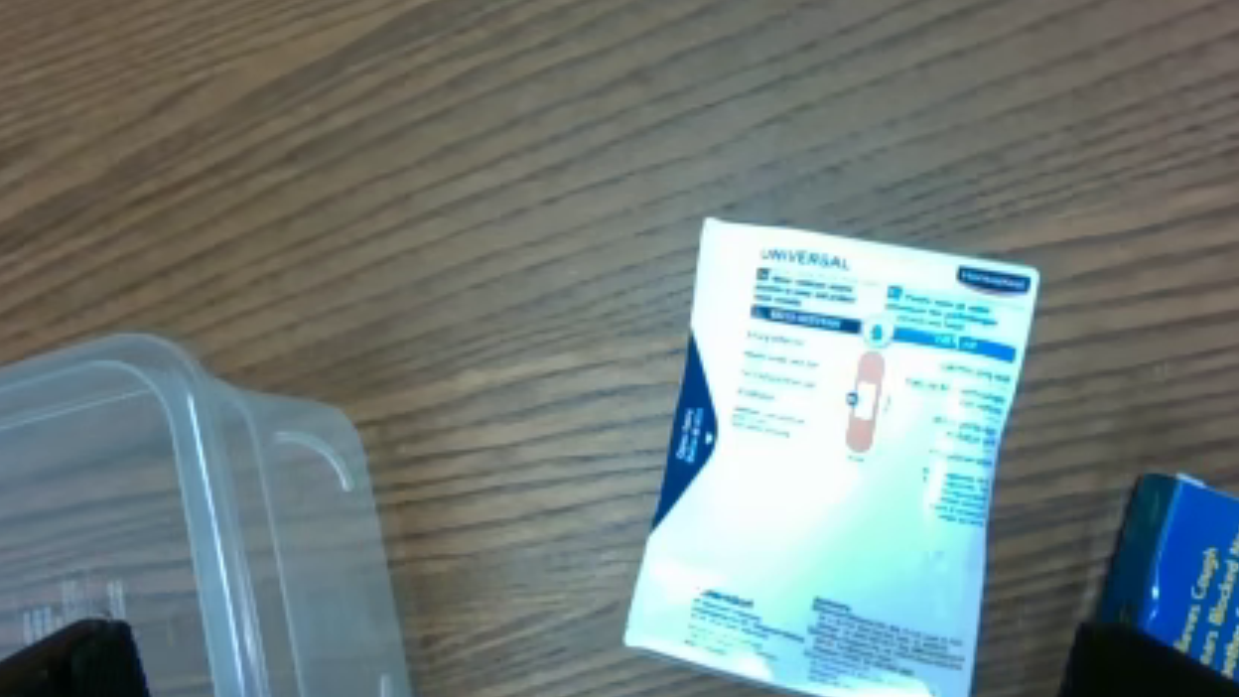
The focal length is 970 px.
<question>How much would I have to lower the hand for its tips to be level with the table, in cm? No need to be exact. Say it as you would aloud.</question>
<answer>Eighteen centimetres</answer>
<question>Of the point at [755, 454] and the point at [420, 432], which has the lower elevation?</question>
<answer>The point at [420, 432]</answer>
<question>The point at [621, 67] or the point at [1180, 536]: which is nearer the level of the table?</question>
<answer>The point at [621, 67]</answer>
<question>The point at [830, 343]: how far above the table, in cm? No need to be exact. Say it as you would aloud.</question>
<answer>Four centimetres</answer>
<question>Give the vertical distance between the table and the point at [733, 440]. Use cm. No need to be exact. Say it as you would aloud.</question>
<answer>Three centimetres</answer>
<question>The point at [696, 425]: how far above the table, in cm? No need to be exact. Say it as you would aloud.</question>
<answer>Four centimetres</answer>
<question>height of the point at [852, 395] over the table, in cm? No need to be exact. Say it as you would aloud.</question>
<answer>Four centimetres</answer>
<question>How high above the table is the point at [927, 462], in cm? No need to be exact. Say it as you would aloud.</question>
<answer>Four centimetres</answer>
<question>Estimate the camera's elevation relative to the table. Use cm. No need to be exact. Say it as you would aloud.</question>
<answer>Twenty-eight centimetres</answer>
